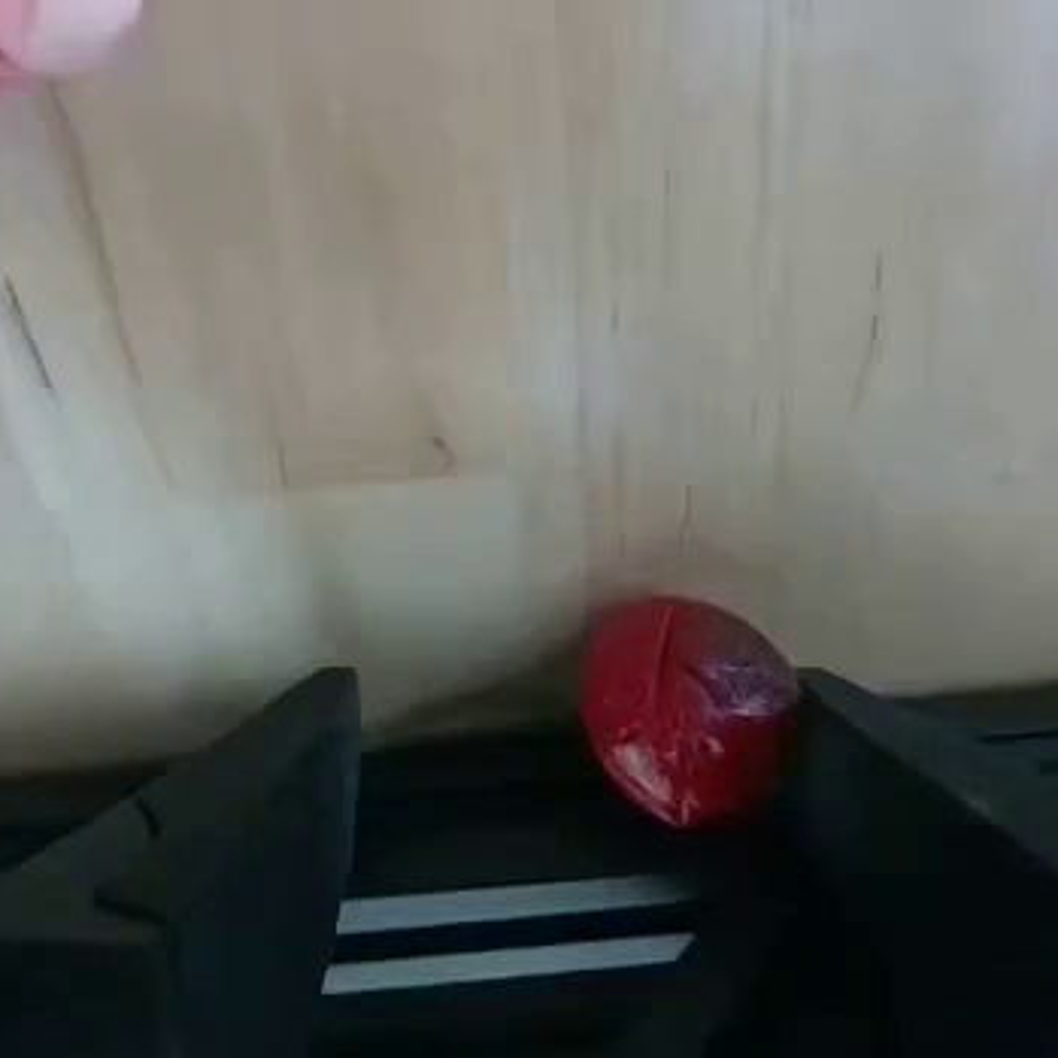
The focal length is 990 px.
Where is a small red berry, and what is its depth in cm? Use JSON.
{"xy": [689, 707], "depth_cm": 9.7}
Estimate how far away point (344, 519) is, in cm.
9.8
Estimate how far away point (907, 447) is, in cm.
9.6
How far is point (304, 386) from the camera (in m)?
0.088
